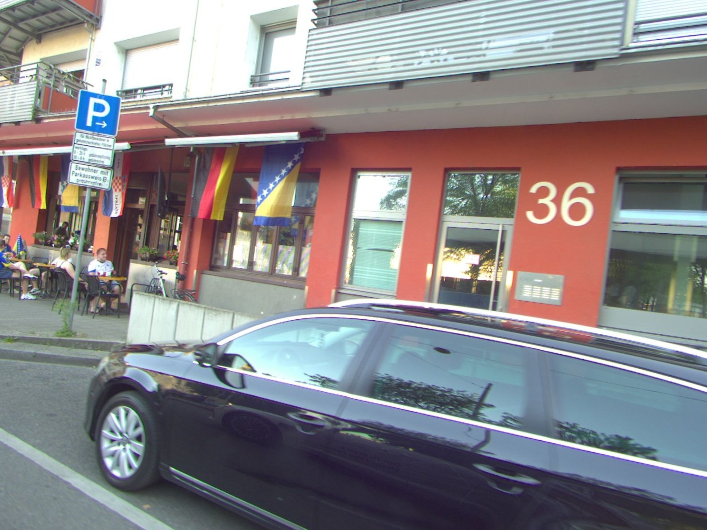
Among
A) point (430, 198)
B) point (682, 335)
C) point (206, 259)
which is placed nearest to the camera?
point (682, 335)

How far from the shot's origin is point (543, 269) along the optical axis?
20.2 feet

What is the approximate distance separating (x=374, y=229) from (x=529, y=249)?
8.15 ft

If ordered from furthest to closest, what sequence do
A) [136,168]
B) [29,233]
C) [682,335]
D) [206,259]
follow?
1. [29,233]
2. [136,168]
3. [206,259]
4. [682,335]

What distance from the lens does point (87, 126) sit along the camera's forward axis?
6.37 m

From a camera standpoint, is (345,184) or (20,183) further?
(20,183)

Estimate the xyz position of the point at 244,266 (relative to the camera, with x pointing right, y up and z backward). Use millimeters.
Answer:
(-2374, -39, -9325)

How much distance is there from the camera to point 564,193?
6.14 m

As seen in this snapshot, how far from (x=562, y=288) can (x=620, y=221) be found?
3.62 ft

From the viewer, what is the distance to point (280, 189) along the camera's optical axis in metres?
7.84

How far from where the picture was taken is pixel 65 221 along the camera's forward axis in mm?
16973

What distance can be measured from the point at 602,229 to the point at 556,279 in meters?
0.82

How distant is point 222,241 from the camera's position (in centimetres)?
946

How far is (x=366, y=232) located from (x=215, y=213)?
311cm

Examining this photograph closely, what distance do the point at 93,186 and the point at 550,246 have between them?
262 inches

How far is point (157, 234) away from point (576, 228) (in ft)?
28.7

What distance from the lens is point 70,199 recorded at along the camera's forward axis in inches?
425

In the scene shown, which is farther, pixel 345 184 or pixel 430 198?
pixel 345 184

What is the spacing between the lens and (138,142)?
8.91m

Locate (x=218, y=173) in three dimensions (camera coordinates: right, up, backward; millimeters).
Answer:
(-2667, 1721, -8461)

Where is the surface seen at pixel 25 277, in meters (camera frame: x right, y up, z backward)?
(-7.23, -0.25, -9.19)

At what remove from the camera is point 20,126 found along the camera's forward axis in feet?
33.8

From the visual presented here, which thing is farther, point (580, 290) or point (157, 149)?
point (157, 149)
